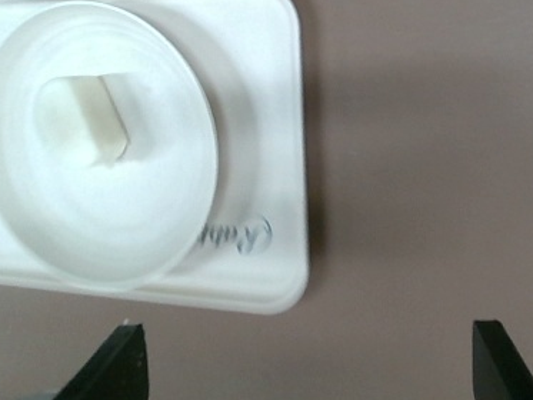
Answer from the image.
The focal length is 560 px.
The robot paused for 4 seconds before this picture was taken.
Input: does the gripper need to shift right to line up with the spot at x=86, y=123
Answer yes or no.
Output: No.
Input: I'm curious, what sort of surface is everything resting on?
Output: Everything is resting on a plain, flat brownish surface.
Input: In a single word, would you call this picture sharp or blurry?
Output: Blurry
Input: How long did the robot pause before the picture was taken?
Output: The robot paused for 4 seconds.
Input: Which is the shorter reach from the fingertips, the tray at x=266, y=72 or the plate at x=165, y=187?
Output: The tray.
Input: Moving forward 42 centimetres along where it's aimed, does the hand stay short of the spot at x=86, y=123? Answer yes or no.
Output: No.
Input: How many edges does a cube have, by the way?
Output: Twelve edges
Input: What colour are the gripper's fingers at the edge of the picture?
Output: The gripper's fingers are black.
